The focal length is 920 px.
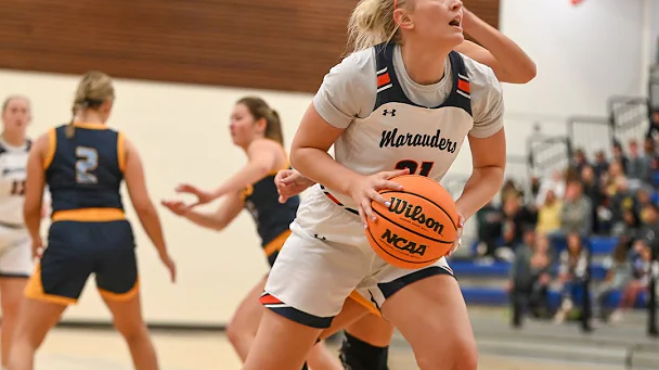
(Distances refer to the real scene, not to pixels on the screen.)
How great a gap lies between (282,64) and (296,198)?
1.01 meters

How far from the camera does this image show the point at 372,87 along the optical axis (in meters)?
2.84

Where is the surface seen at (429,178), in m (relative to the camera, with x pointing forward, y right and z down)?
(2.89, 0.31, -0.02)

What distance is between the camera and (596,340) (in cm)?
969

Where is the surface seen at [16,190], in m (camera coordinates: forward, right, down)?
(6.14, -2.07, 0.04)

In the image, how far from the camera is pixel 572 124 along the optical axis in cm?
1651

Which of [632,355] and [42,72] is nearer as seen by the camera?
[42,72]

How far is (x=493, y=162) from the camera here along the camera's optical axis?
3.13m

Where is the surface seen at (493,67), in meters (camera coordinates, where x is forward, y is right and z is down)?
(3.31, 0.59, -0.42)

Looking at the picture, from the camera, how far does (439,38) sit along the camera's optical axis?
279 centimetres

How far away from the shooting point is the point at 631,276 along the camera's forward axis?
9.92 m

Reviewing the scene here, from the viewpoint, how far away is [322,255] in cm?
298

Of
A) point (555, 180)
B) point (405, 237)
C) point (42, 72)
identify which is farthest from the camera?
point (555, 180)

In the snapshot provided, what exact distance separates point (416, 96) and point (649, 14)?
50.5 ft

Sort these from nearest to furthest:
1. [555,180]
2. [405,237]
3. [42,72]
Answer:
[405,237] < [42,72] < [555,180]

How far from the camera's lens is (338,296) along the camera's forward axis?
9.85 feet

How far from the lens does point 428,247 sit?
2.70 m

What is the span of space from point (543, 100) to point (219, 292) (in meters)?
8.26

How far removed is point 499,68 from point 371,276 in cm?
90

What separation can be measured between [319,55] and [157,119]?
5.27m

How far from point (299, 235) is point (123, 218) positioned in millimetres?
1672

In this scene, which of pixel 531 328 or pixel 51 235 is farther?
pixel 531 328

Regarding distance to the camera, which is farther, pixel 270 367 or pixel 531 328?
pixel 531 328
